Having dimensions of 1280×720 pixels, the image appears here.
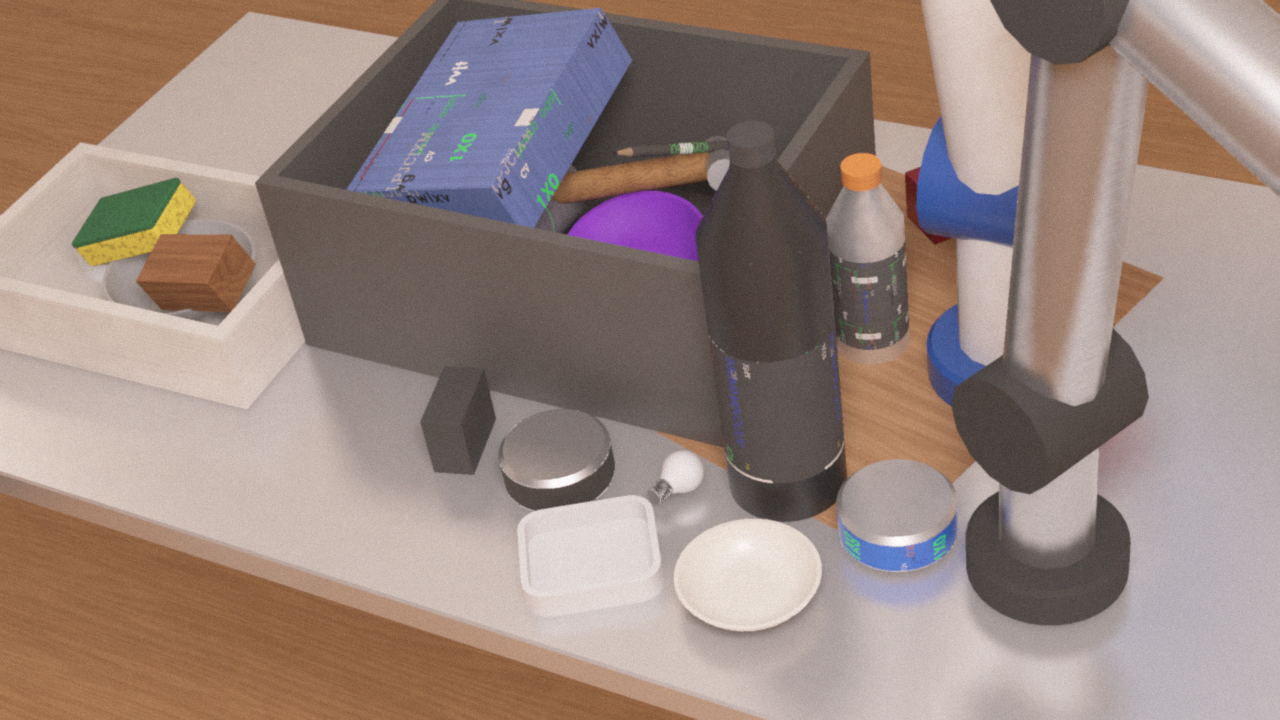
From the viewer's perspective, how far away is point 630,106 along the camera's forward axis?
1.681 m

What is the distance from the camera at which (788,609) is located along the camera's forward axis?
4.354ft

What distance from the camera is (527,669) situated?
2.361 meters

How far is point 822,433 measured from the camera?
1.355m

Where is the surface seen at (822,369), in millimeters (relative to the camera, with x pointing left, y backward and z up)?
(-125, -1320, -7)

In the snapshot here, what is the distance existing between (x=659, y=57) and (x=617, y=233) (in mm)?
161

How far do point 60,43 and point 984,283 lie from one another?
272.4 centimetres

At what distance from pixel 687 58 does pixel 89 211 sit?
1.920ft

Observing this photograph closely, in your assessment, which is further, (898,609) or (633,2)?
(633,2)

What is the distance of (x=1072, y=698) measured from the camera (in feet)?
4.097

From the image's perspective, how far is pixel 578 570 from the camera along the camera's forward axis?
138.6 cm

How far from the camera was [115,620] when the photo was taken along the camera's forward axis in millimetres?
2514

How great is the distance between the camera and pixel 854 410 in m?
1.479

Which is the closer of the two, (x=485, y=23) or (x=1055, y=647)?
(x=1055, y=647)

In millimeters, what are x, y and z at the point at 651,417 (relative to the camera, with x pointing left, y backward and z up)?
(-9, -1481, -44)

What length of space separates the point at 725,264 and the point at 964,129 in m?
0.187

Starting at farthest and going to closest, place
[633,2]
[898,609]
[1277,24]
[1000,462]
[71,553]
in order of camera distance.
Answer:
[633,2]
[71,553]
[898,609]
[1000,462]
[1277,24]
